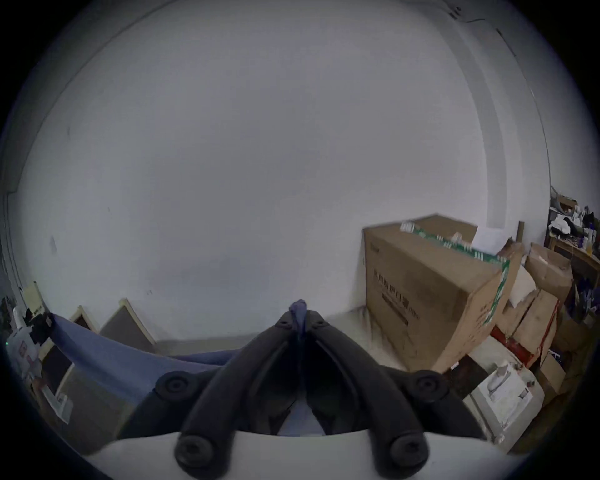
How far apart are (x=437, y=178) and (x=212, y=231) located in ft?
4.147

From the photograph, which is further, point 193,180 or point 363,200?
point 363,200

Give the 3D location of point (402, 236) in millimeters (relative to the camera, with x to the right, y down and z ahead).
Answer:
(425, -17, 660)

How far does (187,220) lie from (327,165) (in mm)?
666

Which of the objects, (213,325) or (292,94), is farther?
(213,325)

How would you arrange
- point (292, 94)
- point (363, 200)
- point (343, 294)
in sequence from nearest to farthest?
1. point (292, 94)
2. point (363, 200)
3. point (343, 294)

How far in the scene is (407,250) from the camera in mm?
539

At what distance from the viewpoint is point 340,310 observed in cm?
98.7

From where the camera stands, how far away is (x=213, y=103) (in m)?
0.558

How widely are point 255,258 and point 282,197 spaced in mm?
305

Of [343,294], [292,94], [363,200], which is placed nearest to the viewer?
[292,94]

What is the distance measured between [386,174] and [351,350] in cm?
89.8

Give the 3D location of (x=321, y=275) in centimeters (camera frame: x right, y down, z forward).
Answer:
(11.1, 17.9, 89.1)

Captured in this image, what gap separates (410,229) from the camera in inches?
28.38

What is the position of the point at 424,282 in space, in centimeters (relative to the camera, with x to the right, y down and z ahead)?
(38.1, 13.0, 44.5)

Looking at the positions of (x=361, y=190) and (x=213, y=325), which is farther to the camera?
(x=213, y=325)

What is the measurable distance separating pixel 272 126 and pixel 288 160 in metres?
0.165

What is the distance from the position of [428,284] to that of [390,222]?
19.63 inches

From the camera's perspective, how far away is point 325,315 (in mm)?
977

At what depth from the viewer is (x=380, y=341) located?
2.328ft

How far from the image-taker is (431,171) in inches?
31.40

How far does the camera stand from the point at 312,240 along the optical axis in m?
0.823

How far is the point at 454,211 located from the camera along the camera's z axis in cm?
91.4
